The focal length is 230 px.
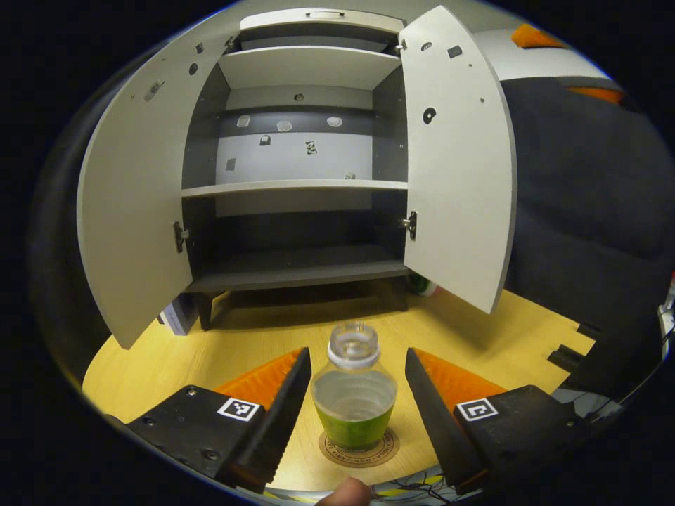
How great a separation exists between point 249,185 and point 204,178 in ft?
0.80

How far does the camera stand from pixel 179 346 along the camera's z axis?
343 mm

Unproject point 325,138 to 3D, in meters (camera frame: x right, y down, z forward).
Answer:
(-0.045, -0.395, 0.605)

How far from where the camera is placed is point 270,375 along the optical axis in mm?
103

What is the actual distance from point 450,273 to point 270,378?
0.31 m

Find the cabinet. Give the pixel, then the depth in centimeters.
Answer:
(293,169), 61.7 centimeters

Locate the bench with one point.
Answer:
(142, 366)

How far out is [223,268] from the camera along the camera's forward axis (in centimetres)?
48.8

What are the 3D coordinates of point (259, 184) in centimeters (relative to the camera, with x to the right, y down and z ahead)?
(-14.0, -13.6, 36.4)

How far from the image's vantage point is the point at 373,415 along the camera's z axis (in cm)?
11.6

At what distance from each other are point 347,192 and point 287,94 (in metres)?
0.44

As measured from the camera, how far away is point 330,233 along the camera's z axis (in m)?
0.67

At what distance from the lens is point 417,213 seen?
40.3 centimetres

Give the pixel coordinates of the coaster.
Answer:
(361,449)

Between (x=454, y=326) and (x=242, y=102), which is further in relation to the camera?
(x=242, y=102)

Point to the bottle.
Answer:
[354, 400]

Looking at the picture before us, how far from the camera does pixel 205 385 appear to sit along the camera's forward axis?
0.848 ft

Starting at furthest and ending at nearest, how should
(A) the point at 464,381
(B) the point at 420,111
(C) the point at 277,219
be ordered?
(C) the point at 277,219, (B) the point at 420,111, (A) the point at 464,381

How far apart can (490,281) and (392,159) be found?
16.25 inches

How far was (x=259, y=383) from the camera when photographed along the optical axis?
0.09m

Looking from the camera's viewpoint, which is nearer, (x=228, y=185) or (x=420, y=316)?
(x=228, y=185)
